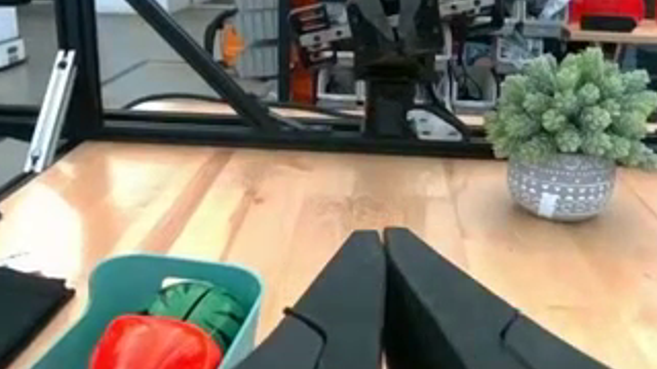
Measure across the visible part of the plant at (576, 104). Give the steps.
Physical size ~ 12.7 cm
Edges: (498, 101), (656, 109)
Apparent size = sqrt((656 - 498)**2 + (109 - 101)**2) = 158 px
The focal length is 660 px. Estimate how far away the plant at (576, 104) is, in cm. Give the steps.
Depth = focal length * physical size / apparent size = 660 * 12.7 / 158 = 53.1 cm
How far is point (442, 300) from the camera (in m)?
0.076
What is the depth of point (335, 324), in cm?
7.0
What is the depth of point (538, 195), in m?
0.569
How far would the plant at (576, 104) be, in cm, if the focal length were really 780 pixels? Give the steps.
Depth = focal length * physical size / apparent size = 780 * 12.7 / 158 = 62.7 cm
